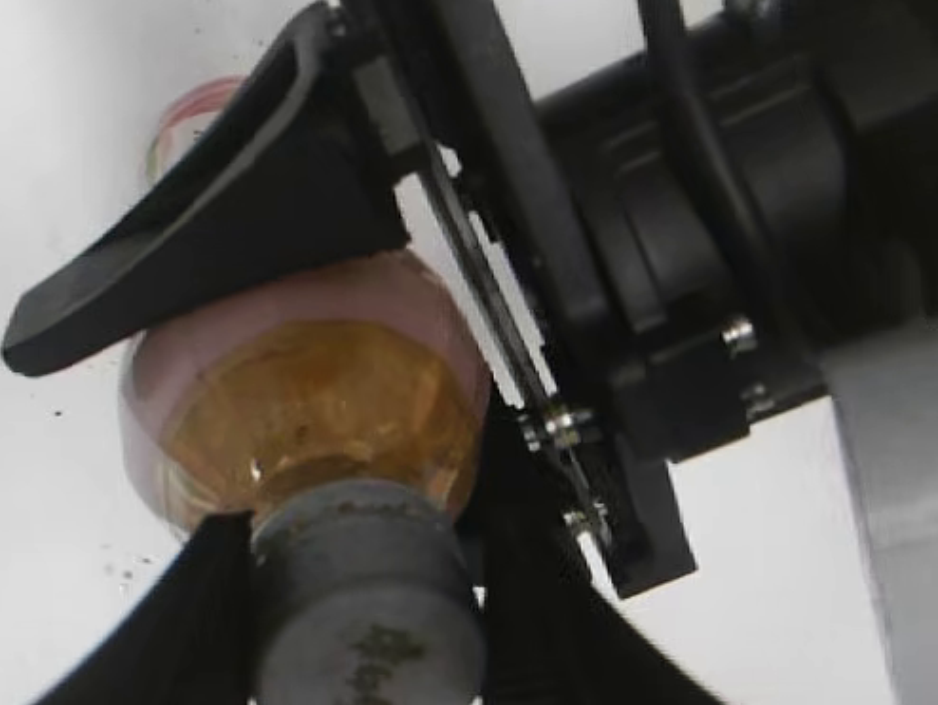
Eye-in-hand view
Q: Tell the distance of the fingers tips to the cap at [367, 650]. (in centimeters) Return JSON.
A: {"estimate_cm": 1.8}
